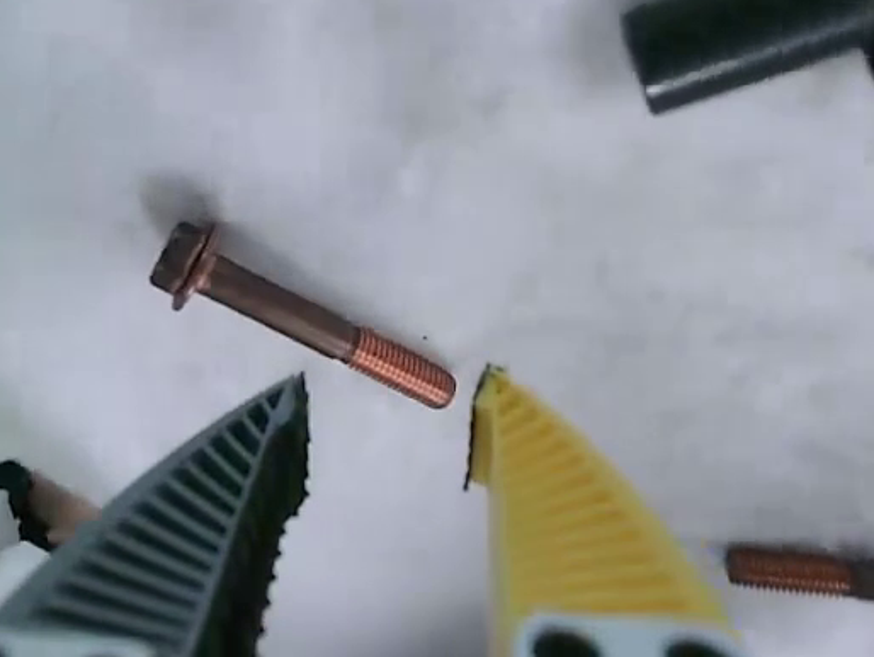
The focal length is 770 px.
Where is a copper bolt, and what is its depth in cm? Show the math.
Location: (764, 567)
Edges: (806, 592), (811, 550)
Size in the image = sqrt((811 - 806)^2 + (592 - 550)^2) = 42 px
True size ≈ 1.0 cm
Depth = focal length * true size / size in the image = 770 * 1.0 / 42 = 18.3 cm
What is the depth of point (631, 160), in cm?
14.8
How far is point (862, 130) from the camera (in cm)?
13.9
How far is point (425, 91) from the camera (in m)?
0.147
